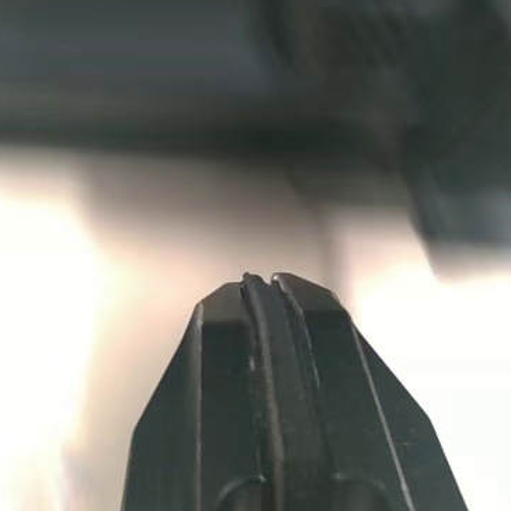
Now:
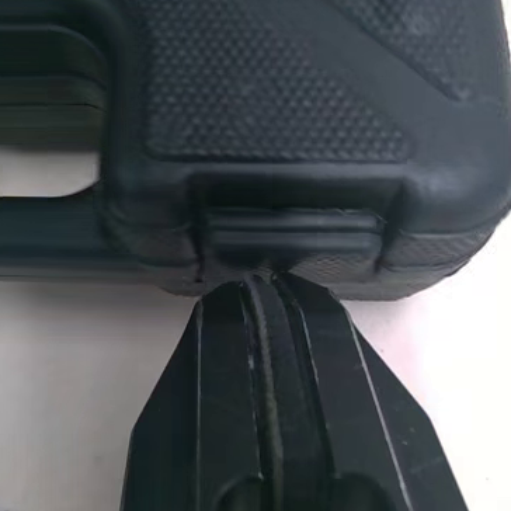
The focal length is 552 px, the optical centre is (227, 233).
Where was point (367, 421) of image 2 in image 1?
on the gripper
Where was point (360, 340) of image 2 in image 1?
on the gripper
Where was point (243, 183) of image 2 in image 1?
moved
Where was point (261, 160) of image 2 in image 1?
moved
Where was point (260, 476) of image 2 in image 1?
on the gripper
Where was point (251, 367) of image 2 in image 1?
on the gripper
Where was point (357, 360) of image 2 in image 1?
on the gripper
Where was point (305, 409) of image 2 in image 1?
on the gripper
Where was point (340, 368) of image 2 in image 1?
on the gripper
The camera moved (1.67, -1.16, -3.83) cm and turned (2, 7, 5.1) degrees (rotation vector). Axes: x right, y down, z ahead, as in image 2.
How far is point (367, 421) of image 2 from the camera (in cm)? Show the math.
Same point in image 1: it moves with the camera, so can't triangulate
Depth ≈ 6.0 cm
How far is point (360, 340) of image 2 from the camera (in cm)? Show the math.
Same point in image 1: it moves with the camera, so can't triangulate
Depth ≈ 7.0 cm
